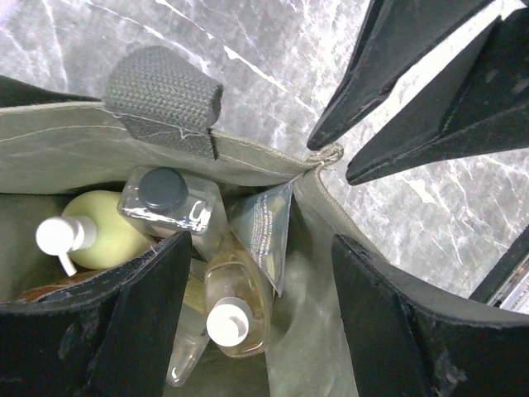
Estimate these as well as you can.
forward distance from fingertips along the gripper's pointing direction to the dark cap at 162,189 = 79 mm
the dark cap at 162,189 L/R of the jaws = left
